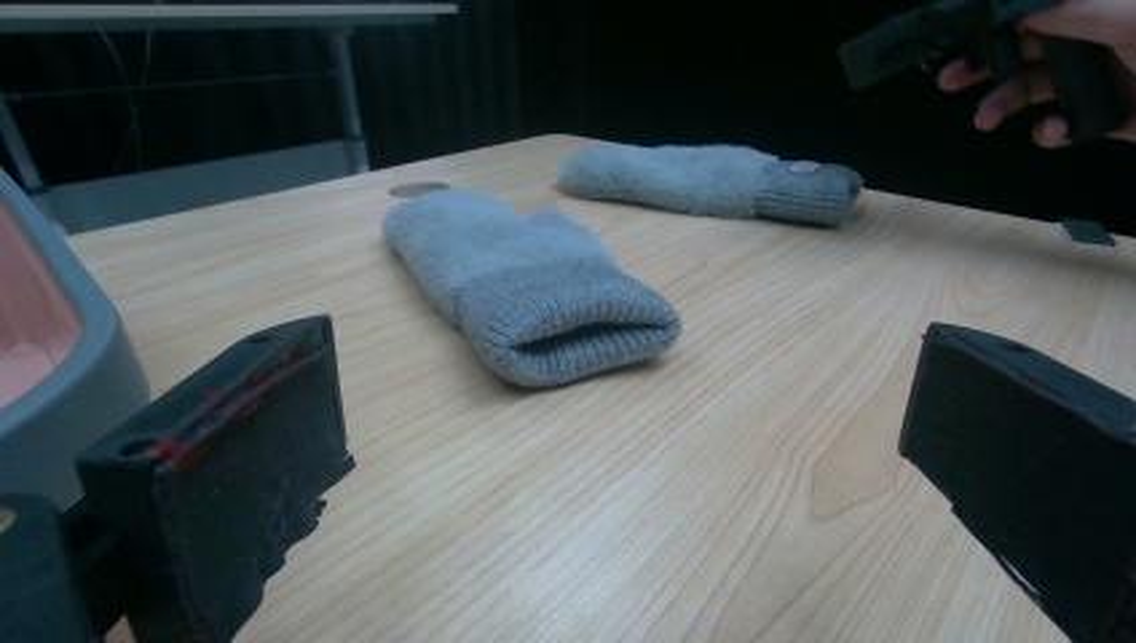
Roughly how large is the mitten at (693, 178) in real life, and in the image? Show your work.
True span ~ 21.1 cm
Edges: (565, 164), (856, 196)
Apparent span = sqrt((856 - 565)**2 + (196 - 164)**2) = 293 px
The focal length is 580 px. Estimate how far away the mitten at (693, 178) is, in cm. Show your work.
Depth = focal length * true span / apparent span = 580 * 21.1 / 293 = 41.8 cm
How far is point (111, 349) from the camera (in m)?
0.090
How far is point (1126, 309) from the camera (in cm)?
28.9
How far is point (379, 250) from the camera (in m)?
0.368
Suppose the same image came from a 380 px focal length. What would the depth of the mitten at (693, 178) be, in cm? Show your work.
Depth = focal length * true span / apparent span = 380 * 21.1 / 293 = 27.4 cm
